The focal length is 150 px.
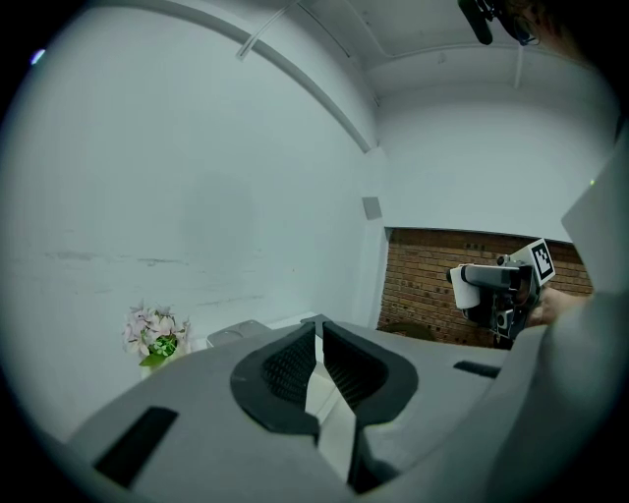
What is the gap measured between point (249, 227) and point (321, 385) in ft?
1.943

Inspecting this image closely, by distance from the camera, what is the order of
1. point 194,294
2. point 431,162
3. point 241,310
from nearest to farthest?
point 194,294 → point 241,310 → point 431,162

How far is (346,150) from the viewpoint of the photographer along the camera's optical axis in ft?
3.395

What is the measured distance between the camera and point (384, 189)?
125.4 centimetres

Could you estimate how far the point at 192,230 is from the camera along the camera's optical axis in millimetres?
408

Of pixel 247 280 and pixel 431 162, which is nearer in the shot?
pixel 247 280

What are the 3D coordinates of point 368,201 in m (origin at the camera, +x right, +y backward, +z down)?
(0.471, -1.256, -0.435)

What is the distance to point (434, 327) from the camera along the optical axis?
1.052 metres

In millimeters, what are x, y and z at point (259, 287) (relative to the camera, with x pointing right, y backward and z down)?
(-243, -619, 163)

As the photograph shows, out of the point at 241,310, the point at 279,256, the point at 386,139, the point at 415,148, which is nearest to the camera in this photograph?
the point at 241,310

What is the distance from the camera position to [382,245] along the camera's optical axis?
4.402ft

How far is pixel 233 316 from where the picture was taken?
0.533 m

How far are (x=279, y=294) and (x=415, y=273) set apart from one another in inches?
48.70

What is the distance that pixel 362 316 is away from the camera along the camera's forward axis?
131.8 cm

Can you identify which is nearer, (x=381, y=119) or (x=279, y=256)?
(x=279, y=256)

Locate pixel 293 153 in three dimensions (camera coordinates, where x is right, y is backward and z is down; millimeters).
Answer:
(-113, -676, -493)

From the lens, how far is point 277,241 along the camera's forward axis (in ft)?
2.203

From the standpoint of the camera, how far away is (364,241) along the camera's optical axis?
1369 mm

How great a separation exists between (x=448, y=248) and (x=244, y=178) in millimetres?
1577

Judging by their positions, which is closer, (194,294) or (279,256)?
(194,294)

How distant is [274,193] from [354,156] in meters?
0.907

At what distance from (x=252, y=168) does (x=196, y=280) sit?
47.8 cm

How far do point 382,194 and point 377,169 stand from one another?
244mm
